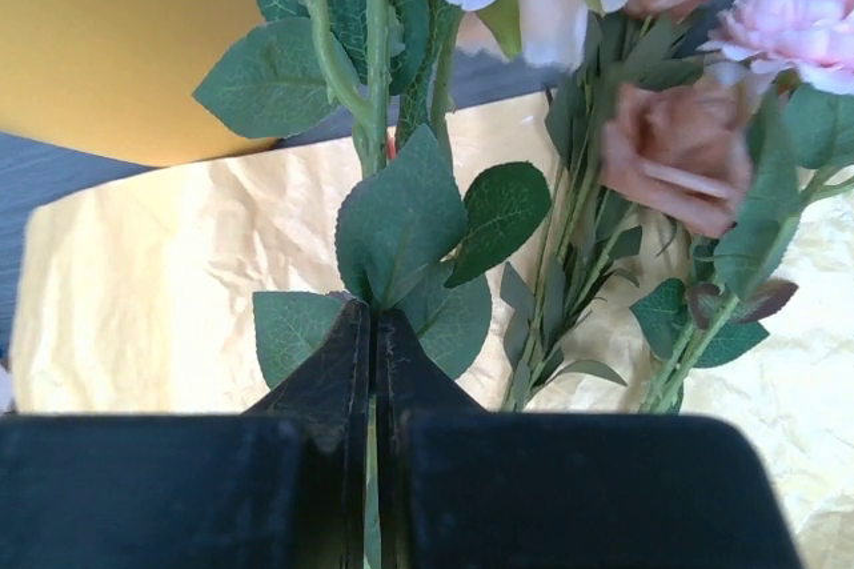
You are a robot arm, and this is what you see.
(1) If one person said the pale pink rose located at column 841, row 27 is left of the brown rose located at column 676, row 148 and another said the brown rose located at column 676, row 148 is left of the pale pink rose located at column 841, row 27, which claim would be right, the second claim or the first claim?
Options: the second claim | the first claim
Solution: the second claim
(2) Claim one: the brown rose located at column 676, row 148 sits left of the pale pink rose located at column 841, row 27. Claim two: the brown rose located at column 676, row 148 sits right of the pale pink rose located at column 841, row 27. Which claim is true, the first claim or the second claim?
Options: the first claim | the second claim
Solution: the first claim
